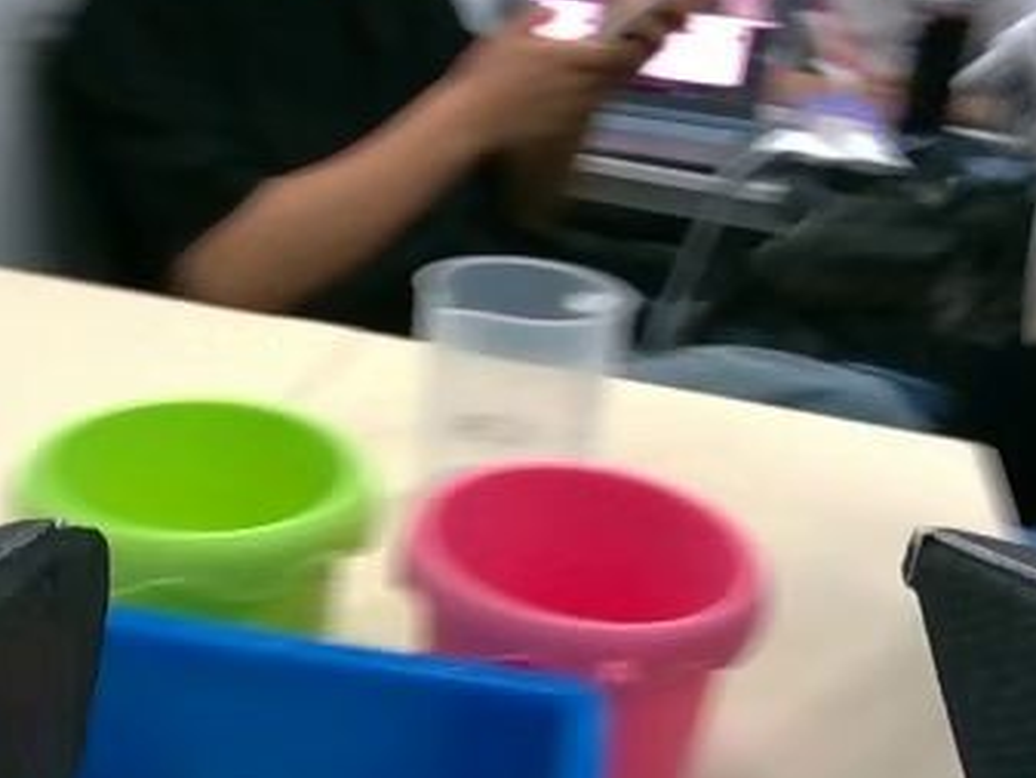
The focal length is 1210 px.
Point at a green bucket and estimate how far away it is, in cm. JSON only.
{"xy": [256, 542], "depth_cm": 37.6}
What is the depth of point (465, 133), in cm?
91.4
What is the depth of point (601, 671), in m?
0.34
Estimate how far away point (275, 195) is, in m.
0.95
